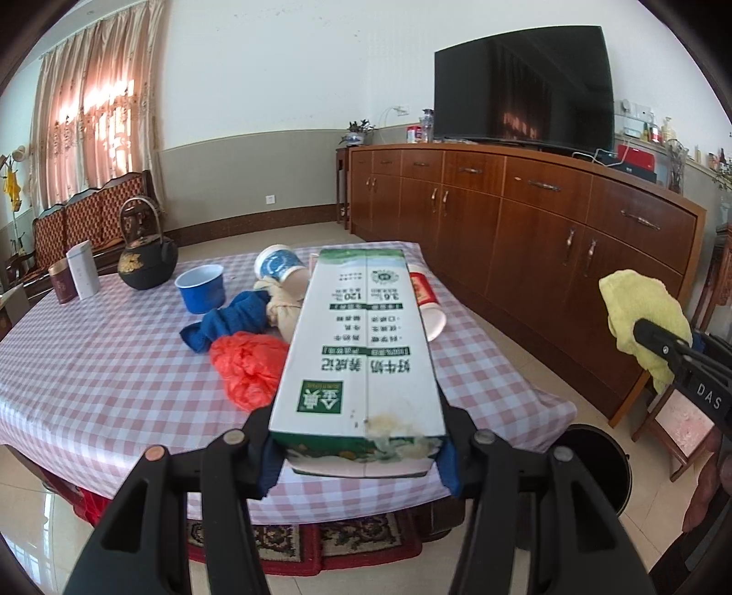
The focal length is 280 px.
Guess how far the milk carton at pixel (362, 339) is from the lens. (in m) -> 0.106 m
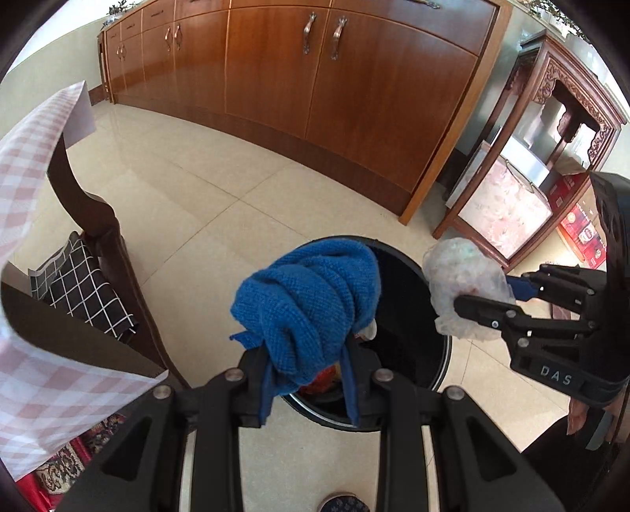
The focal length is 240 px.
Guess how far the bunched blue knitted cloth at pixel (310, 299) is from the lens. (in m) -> 0.095 m
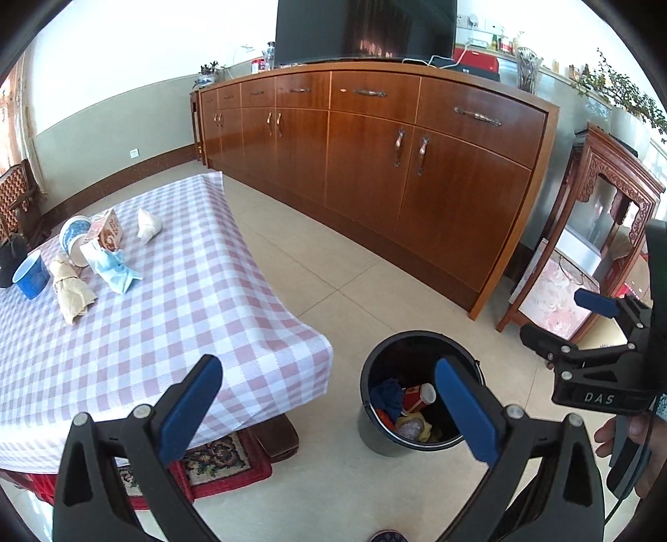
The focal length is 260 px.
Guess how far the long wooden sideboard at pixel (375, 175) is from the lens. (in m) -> 0.856 m
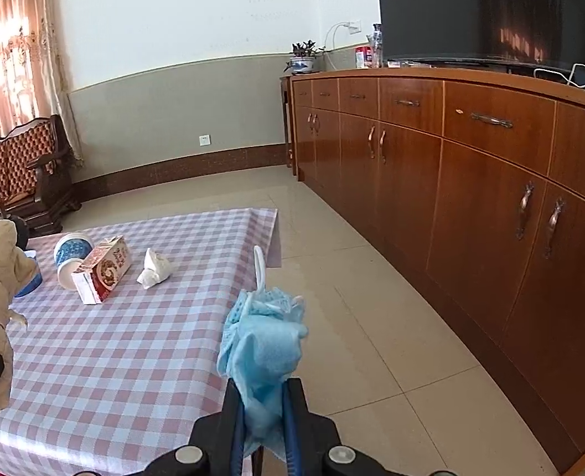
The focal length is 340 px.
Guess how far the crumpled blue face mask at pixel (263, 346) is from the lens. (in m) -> 0.099 m
